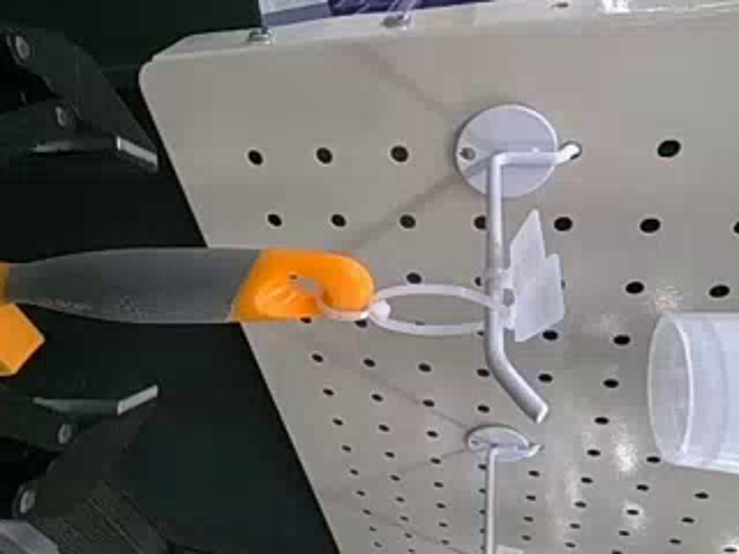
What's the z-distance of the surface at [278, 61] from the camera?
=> Maybe 0.170 metres.
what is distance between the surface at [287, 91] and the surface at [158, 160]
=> roughly 0.090 metres
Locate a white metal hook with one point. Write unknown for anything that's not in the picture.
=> [495, 229]
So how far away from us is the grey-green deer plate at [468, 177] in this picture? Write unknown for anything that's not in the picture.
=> unknown
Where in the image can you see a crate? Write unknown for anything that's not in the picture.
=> unknown
